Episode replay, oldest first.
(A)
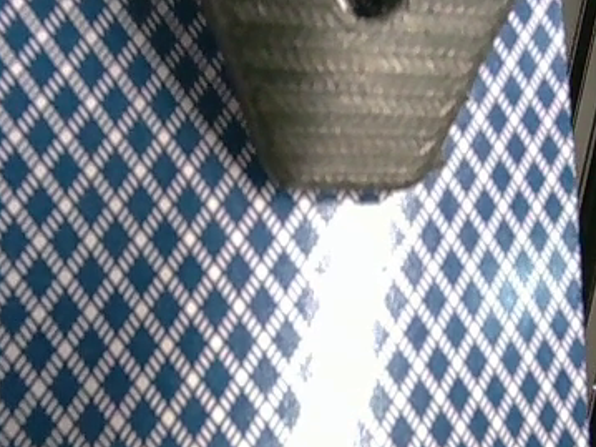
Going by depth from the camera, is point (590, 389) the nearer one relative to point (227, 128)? no
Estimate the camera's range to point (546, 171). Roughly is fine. 3in
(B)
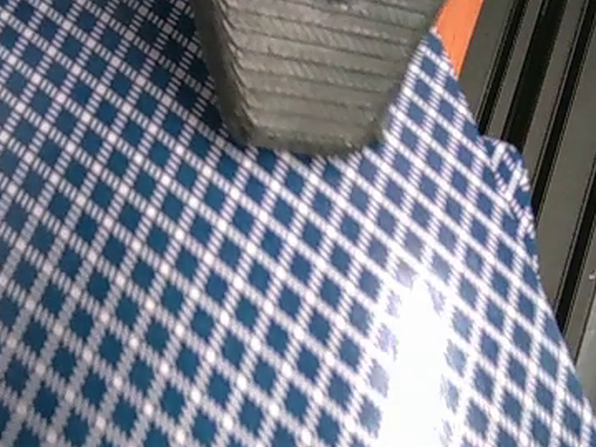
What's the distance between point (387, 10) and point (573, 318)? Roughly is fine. 12in
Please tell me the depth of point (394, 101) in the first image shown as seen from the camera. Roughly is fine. 2in
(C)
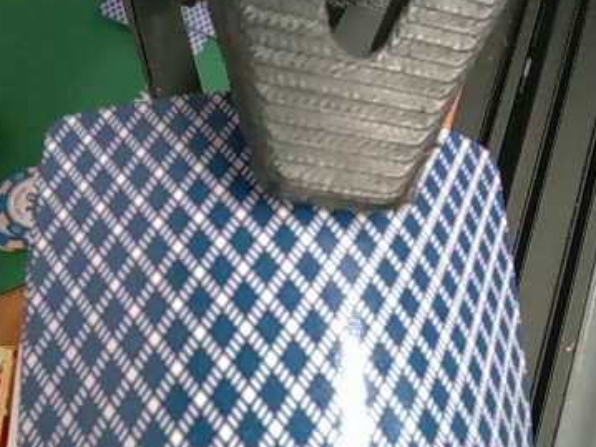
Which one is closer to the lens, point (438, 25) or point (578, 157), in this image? point (438, 25)
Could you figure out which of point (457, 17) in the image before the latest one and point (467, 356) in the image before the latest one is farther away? point (457, 17) in the image before the latest one
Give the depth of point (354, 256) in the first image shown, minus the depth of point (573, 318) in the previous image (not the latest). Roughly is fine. -10in
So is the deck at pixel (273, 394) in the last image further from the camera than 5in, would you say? no
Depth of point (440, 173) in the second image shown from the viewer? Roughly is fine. 3in
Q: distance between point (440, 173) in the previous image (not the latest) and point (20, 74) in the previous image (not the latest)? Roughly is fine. 2in
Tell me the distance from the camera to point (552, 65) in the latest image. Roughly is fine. 16in
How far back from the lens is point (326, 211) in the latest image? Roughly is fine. 3in
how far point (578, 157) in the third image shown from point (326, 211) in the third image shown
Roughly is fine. 14in
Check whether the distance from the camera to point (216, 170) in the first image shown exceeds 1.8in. yes
